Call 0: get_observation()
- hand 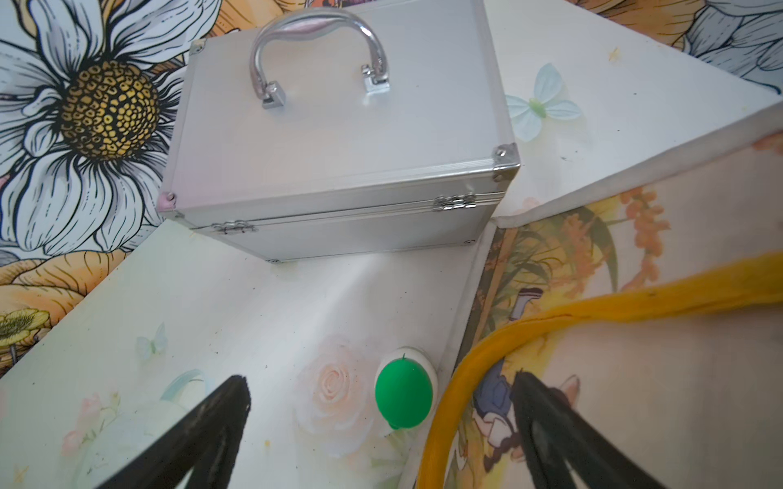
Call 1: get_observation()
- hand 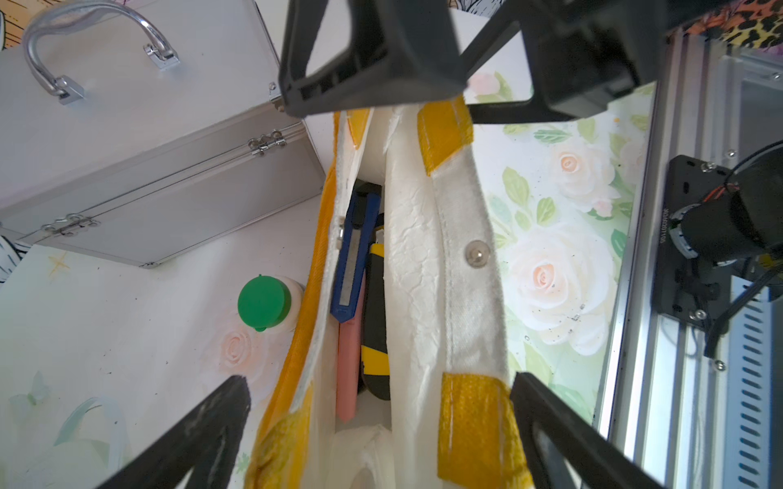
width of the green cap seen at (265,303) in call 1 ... 4 cm
